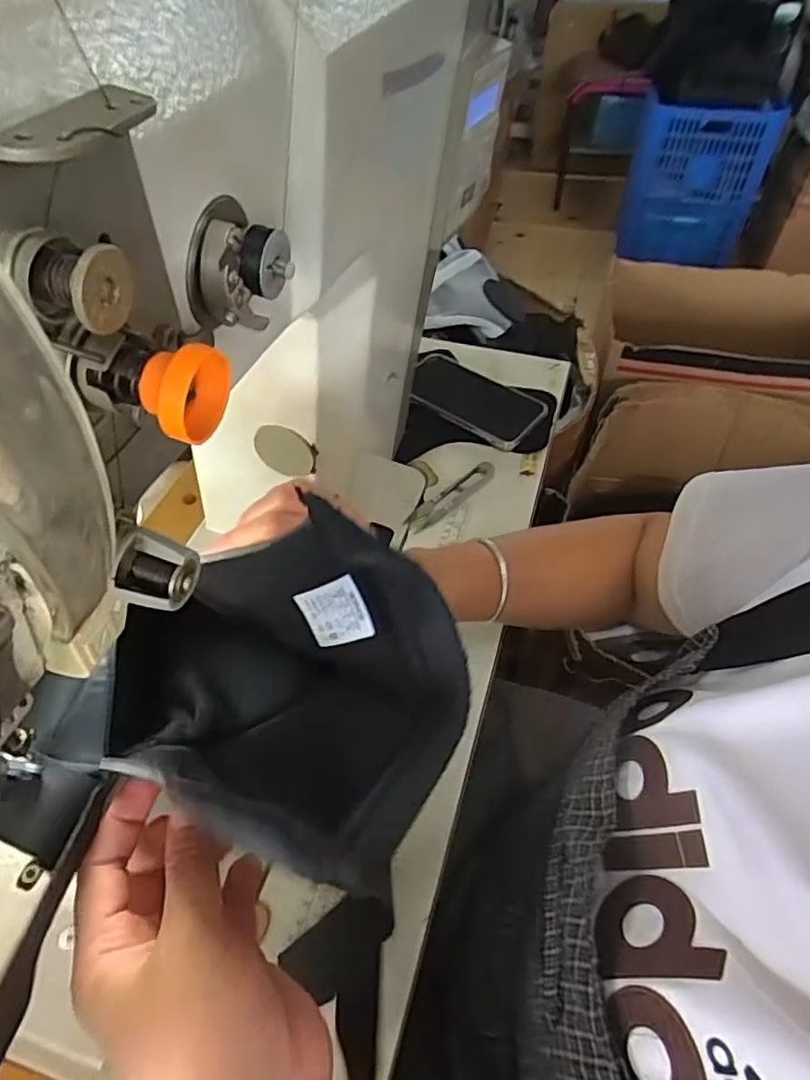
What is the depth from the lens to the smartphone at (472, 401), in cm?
69.3
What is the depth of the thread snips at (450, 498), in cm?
60.9
